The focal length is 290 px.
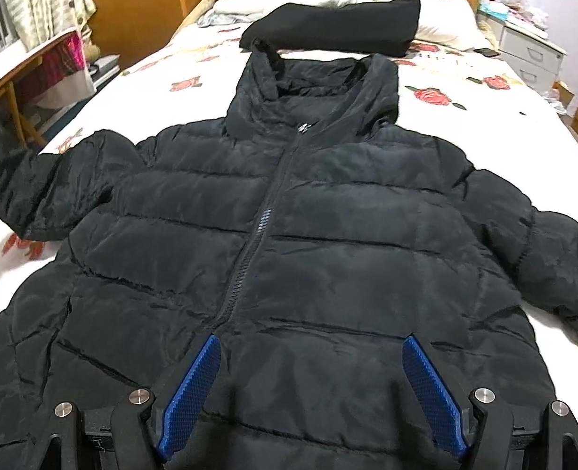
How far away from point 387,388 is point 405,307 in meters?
0.059

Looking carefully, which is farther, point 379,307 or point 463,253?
point 463,253

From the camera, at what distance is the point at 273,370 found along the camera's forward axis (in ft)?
0.470

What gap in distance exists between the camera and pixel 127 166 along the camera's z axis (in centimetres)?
30.2

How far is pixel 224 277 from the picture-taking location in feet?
0.686

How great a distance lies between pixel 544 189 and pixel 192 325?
0.491 metres

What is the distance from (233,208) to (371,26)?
737 millimetres

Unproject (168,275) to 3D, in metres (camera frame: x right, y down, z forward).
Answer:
(-0.096, 0.030, 0.214)

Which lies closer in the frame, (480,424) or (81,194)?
(480,424)

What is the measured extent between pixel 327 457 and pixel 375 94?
1.225 ft

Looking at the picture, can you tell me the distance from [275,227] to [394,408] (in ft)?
0.544

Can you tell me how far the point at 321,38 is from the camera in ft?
2.239

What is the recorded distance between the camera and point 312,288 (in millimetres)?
191

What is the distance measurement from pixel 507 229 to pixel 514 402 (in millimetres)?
156

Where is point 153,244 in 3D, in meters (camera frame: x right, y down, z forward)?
(-0.119, 0.007, 0.234)

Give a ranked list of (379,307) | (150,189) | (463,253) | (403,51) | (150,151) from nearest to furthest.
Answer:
(379,307) < (463,253) < (150,189) < (150,151) < (403,51)

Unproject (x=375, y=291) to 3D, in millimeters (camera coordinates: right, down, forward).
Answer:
(57, 37, 182)

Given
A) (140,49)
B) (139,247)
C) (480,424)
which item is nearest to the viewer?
(480,424)

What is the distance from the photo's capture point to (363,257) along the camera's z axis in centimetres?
20.5

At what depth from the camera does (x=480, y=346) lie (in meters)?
0.142

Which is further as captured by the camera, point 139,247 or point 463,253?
point 139,247

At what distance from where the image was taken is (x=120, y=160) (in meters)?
0.307

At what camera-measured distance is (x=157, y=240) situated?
0.780 ft
